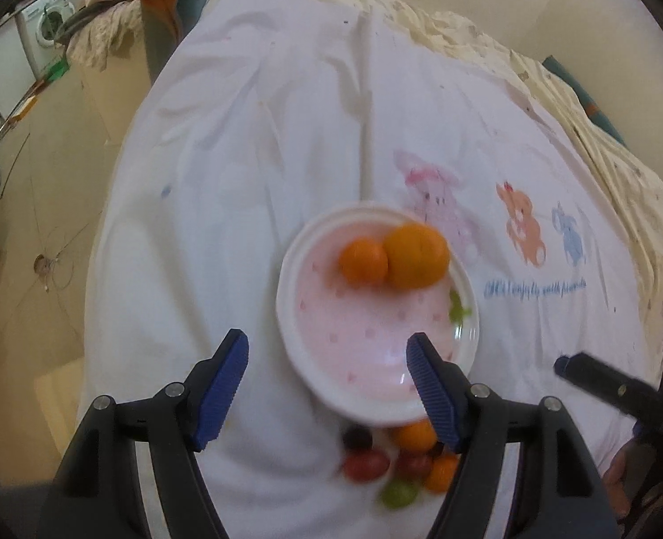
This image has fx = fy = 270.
1. Give an estimate of the distance between the surface at (x=221, y=463) and the surface at (x=400, y=494).
The segment joining the surface at (x=221, y=463) and the surface at (x=400, y=494) has a length of 0.148 metres.
2. Next: the surface at (x=375, y=455) or the surface at (x=221, y=463), which is closer to the camera?
When the surface at (x=375, y=455) and the surface at (x=221, y=463) are compared by distance to the camera, the closer is the surface at (x=221, y=463).
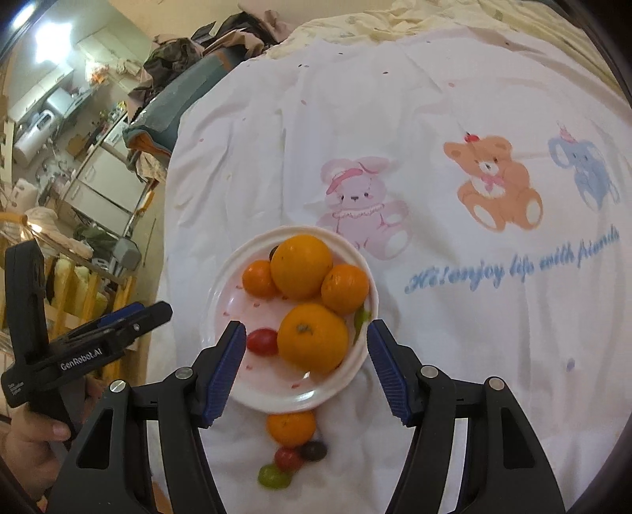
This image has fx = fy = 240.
3. Give an estimate of the distance between the surface at (x=376, y=462) and the surface at (x=356, y=239).
The segment joining the surface at (x=376, y=462) and the surface at (x=356, y=239) has a length of 0.218 metres.
4. Next: the surface at (x=314, y=349) or the surface at (x=356, y=239), which is closer to the camera?
When the surface at (x=314, y=349) and the surface at (x=356, y=239) are compared by distance to the camera, the closer is the surface at (x=314, y=349).
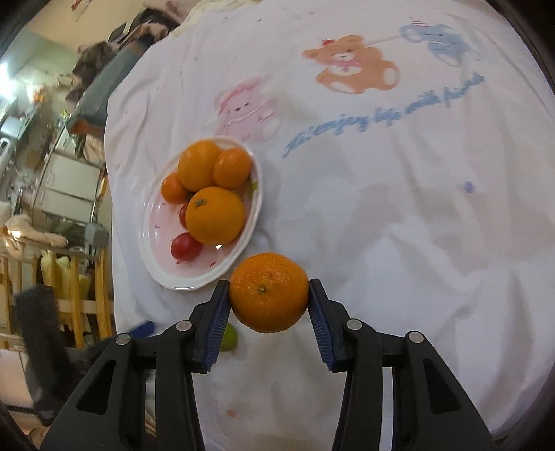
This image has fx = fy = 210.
5. Give an estimate of the distance between the surface at (x=265, y=226) and the surface at (x=307, y=381).
The segment joining the surface at (x=265, y=226) and the surface at (x=307, y=381) has a length of 0.149 metres.
6. Next: the surface at (x=350, y=368) or the surface at (x=321, y=92), which is closer to the camera?
When the surface at (x=350, y=368) and the surface at (x=321, y=92) are compared by distance to the camera, the closer is the surface at (x=350, y=368).
